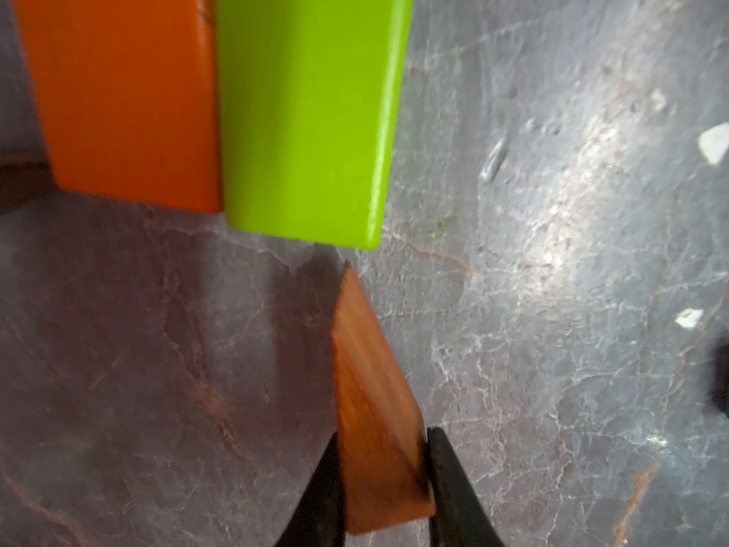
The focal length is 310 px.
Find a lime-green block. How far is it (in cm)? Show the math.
Location: (310, 58)
Endpoints: (220, 124), (394, 124)
Apparent size = 394 − 220 = 174 px
Actual size ≈ 2.9 cm
Distance from the camera = focal length × actual size / apparent size = 310 × 2.9 / 174 = 5.2 cm
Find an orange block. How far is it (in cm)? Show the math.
Location: (118, 58)
Endpoints: (38, 109), (215, 101)
Apparent size = √((215 − 38)² + (109 − 101)²) = 177 px
Actual size ≈ 3.0 cm
Distance from the camera = focal length × actual size / apparent size = 310 × 3.0 / 177 = 5.3 cm
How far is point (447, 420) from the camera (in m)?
0.11
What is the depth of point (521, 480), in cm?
12.3
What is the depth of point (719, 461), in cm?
11.6
